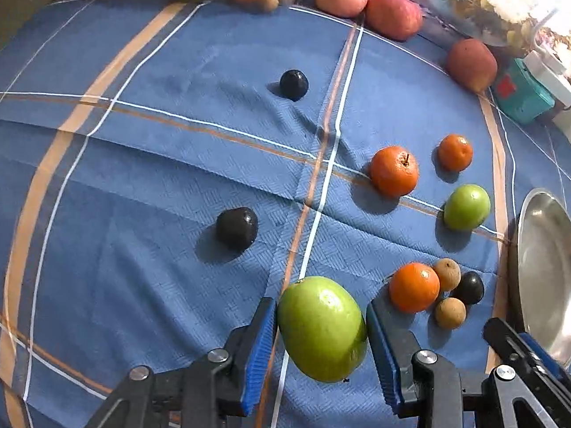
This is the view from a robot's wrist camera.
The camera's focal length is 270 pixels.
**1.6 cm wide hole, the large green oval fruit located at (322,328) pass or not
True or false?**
False.

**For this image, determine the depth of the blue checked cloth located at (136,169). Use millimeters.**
161 mm.

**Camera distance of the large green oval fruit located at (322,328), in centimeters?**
10.1 cm.

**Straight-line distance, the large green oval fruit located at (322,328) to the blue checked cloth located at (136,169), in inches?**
6.6 in.

